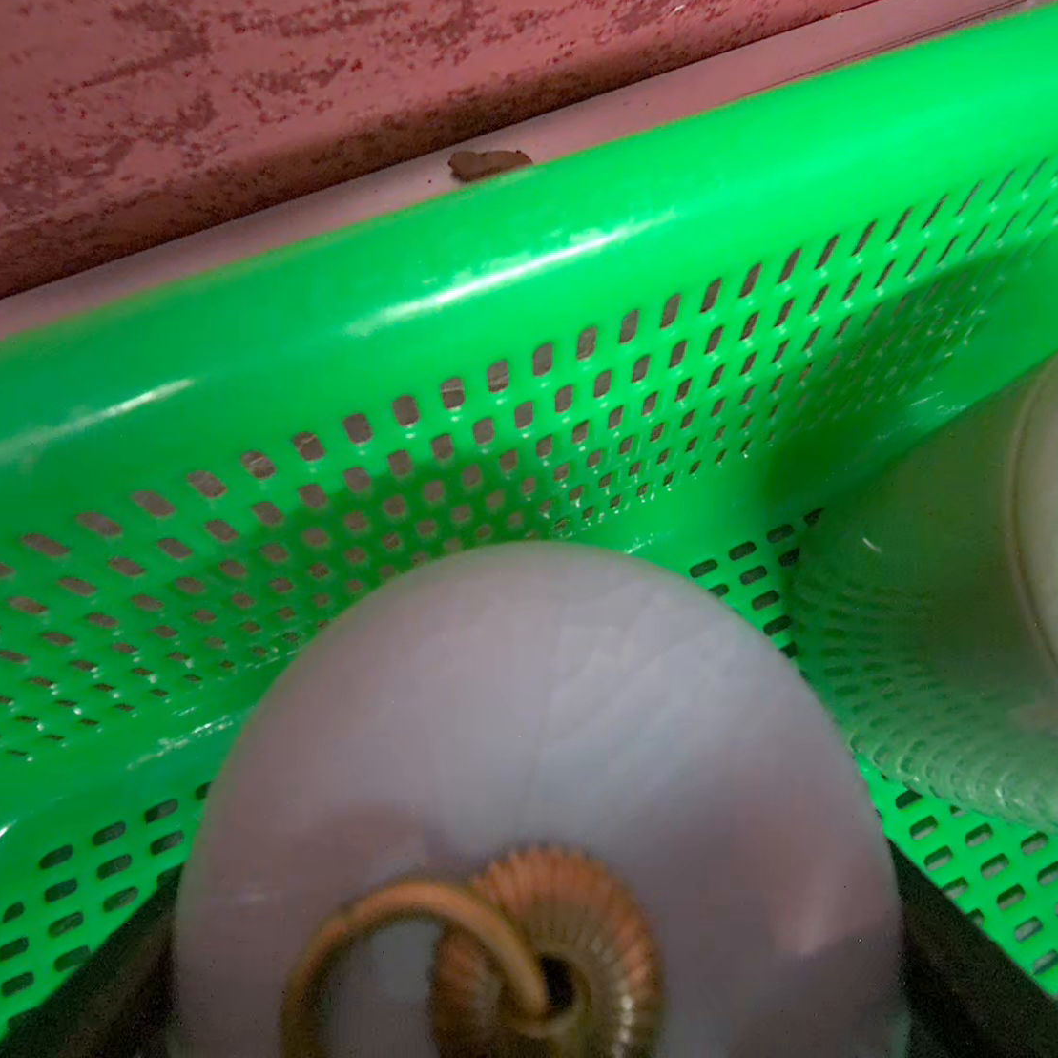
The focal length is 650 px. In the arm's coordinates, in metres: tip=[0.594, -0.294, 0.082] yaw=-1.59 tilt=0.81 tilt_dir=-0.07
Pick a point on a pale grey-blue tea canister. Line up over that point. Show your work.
Pale grey-blue tea canister: at (522, 706)
Spot straight below the gripper: (540, 844)
Offset right in the image ≈ -0.003 m
Offset up in the image ≈ 0.017 m
Image right, in the arm's axes = (cos(yaw), sin(yaw)) = (cos(-1.59), sin(-1.59)) = (-0.019, -1.000)
Image up, in the arm's axes = (-sin(yaw), cos(yaw)) = (1.000, -0.019)
Move = offset right × image right + offset up × image up = -0.003 × (-0.019, -1.000) + 0.017 × (1.000, -0.019) = (0.017, 0.003) m
Target = tip + move = (0.594, -0.294) + (0.017, 0.003) = (0.611, -0.291) m
Distance to move = √(0.017² + 0.003²) = 0.017 m
Already lined up (within 0.02 m)? 0.017 < 0.02, so yes
